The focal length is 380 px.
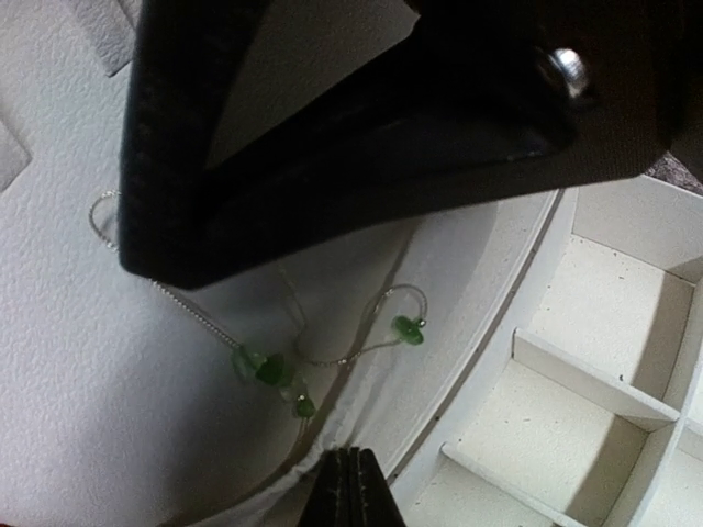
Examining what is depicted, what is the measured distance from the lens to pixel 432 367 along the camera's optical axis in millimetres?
111

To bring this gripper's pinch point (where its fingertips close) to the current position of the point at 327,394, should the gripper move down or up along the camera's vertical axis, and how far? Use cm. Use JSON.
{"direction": "up", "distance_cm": 2.2}

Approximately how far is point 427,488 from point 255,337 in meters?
0.125

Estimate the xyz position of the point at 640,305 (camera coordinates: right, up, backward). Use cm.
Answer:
(15.5, -2.1, -15.2)

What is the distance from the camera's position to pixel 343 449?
0.302 ft

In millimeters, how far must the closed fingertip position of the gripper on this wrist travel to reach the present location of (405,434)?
22

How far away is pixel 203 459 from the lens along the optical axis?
74 millimetres

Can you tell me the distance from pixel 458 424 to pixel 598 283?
0.109 meters

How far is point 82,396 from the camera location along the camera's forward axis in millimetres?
55

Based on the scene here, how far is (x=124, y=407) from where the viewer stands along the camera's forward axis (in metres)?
0.061

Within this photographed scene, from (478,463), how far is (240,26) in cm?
17.5

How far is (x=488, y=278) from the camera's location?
0.119 meters

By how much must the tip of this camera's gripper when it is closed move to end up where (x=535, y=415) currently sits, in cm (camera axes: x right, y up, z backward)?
(8.7, -1.5, -5.6)

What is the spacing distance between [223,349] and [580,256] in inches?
7.57

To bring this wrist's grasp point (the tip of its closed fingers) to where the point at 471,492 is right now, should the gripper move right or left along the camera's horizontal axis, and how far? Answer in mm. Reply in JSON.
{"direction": "right", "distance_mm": 55}

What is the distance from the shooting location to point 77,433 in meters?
0.055

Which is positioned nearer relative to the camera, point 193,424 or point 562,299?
point 193,424

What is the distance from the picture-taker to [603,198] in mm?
156

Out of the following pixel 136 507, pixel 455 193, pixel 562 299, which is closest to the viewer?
pixel 455 193

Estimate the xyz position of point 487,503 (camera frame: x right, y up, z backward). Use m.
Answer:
(0.064, -0.105, -0.135)

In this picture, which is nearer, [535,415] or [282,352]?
[282,352]

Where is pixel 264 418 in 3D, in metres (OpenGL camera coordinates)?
(-0.018, -0.036, -0.081)

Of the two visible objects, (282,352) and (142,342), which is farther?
(282,352)

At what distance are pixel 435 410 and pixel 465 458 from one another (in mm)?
60

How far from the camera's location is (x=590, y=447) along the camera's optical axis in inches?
5.09

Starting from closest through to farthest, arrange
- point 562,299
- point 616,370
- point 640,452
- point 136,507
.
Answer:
point 136,507 < point 640,452 < point 616,370 < point 562,299

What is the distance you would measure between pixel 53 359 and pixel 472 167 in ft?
0.235
